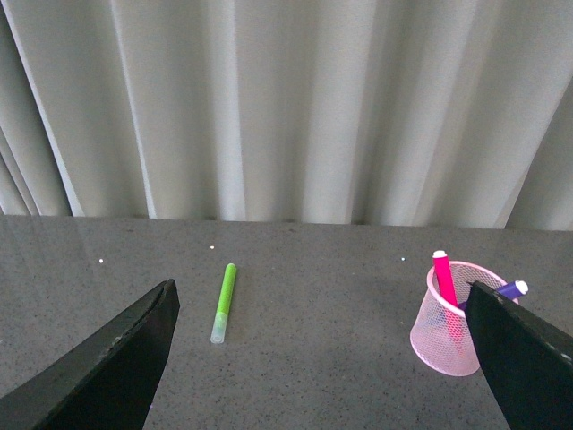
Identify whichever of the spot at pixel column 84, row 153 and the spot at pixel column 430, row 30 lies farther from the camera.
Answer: the spot at pixel column 84, row 153
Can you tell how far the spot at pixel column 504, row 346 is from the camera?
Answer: 0.084 metres
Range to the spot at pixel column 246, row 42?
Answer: 0.480 metres
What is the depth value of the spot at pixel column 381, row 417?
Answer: 0.351 metres
